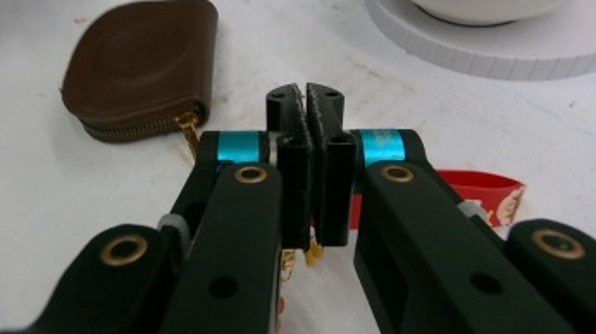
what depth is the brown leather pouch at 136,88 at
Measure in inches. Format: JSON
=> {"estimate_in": 8.0}
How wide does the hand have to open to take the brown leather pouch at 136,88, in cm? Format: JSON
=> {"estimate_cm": 8.5}
